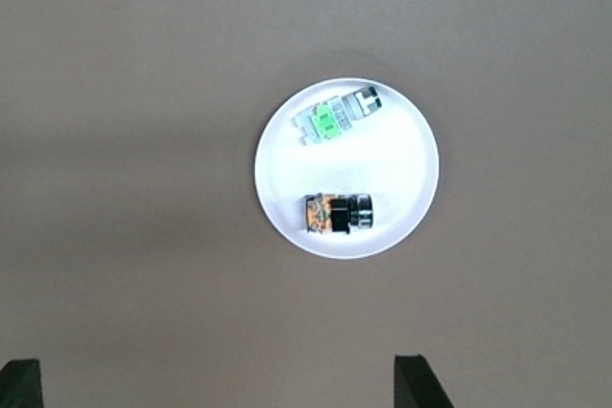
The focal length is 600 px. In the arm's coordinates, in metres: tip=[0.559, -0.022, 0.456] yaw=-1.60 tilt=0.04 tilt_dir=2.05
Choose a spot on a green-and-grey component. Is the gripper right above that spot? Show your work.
Green-and-grey component: pixel (326, 118)
Where the gripper would land: (256, 151)
Error right in the image ≈ 0.069 m
Error up in the image ≈ 0.033 m
Image right, in the arm's axes = (cos(yaw), sin(yaw)) = (cos(-1.60), sin(-1.60)) = (-0.029, -1.000)
Image up, in the arm's axes = (-sin(yaw), cos(yaw)) = (1.000, -0.029)
Move = error right × image right + error up × image up = 0.069 × (-0.029, -1.000) + 0.033 × (1.000, -0.029) = (0.031, -0.070) m
Goal = tip + move = (0.559, -0.022) + (0.031, -0.070) = (0.590, -0.092) m
Distance to move = √(0.031² + (-0.070)²) = 0.077 m
Lined up (within 0.02 m)? 0.077 ≥ 0.02, so no
